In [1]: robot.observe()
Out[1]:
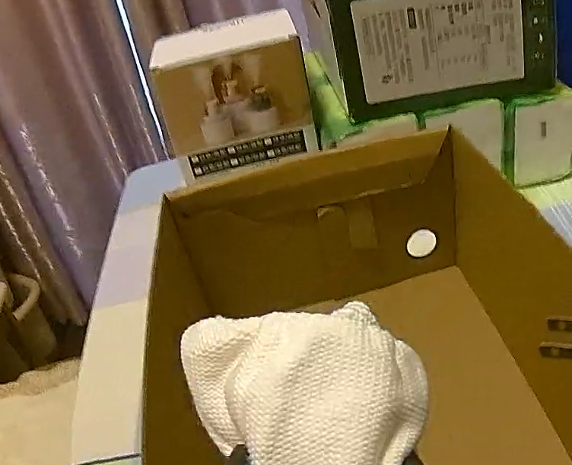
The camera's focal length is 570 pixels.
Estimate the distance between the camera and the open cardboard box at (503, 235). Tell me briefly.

I'd estimate 349 millimeters.

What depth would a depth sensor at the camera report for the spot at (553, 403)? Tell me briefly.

About 314 millimeters.

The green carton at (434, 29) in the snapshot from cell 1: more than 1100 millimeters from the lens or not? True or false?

False

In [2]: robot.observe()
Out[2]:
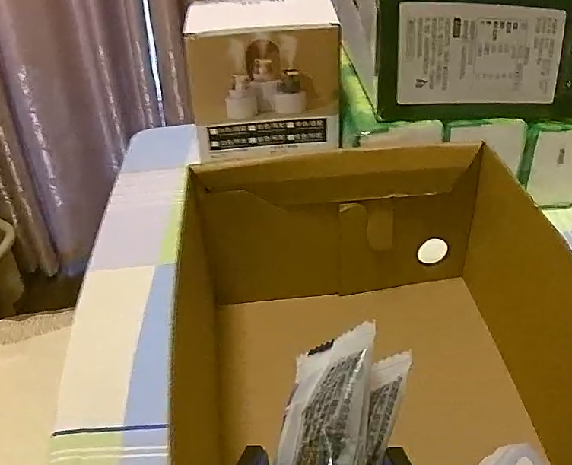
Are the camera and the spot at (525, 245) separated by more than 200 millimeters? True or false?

True

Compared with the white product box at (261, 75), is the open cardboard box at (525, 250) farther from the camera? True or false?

False

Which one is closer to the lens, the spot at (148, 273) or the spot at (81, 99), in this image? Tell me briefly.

The spot at (148, 273).

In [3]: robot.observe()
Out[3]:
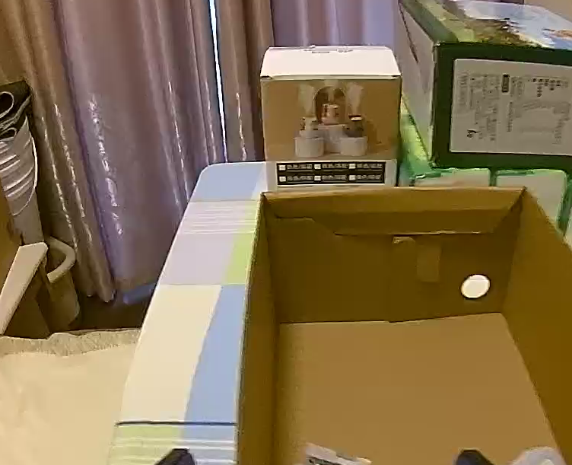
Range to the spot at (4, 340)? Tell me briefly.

Around 957 millimeters.

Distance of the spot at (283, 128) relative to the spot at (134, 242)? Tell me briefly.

Close to 1339 millimeters.

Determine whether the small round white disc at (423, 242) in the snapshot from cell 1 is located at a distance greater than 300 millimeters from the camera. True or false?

True

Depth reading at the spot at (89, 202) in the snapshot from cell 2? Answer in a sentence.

The camera is 1702 millimeters from the spot at (89, 202) in the snapshot from cell 2.

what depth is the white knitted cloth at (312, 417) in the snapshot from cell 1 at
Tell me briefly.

Looks like 136 millimeters.

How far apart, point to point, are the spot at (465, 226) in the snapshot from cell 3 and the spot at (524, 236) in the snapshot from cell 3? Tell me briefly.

50 millimeters or so.

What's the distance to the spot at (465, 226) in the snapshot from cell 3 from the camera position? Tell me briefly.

About 448 millimeters from the camera.

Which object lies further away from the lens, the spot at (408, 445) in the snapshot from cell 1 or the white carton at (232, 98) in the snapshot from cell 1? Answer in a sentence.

I'd go with the white carton at (232, 98) in the snapshot from cell 1.

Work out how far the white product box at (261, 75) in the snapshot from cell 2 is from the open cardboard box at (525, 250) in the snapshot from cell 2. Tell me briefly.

Looks like 278 millimeters.

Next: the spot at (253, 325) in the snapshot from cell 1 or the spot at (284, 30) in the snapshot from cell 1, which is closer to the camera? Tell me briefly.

It's the spot at (253, 325) in the snapshot from cell 1.

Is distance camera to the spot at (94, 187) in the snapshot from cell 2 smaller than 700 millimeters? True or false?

False

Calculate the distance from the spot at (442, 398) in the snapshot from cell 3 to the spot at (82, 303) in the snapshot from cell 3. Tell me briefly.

That's roughly 1608 millimeters.

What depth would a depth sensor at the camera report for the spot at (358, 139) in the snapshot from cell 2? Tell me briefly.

I'd estimate 505 millimeters.

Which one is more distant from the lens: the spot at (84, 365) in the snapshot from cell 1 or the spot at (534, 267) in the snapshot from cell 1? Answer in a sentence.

It would be the spot at (84, 365) in the snapshot from cell 1.

